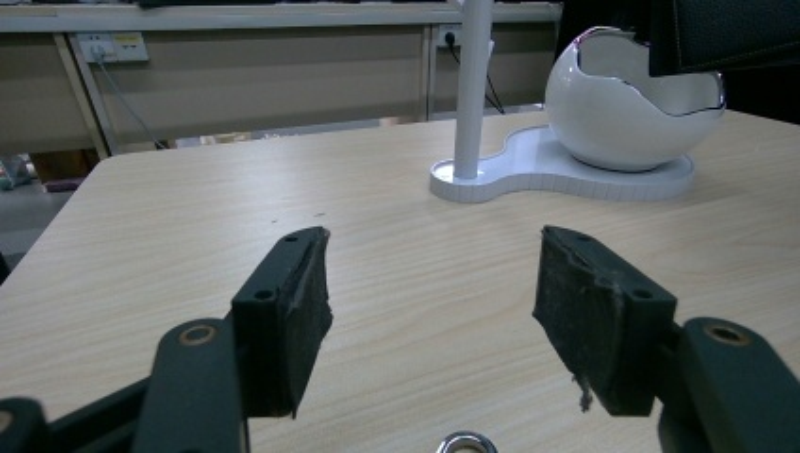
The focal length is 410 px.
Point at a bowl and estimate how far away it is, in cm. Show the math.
Location: (617, 114)
Opposite edges: (552, 73), (700, 139)
Size in the image = sqrt((700 - 552)**2 + (139 - 73)**2) = 162 px
Real size ~ 12.5 cm
Distance from the camera = focal length * real size / size in the image = 410 * 12.5 / 162 = 31.6 cm
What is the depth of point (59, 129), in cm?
134.7
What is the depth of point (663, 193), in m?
0.329
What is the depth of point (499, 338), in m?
0.200
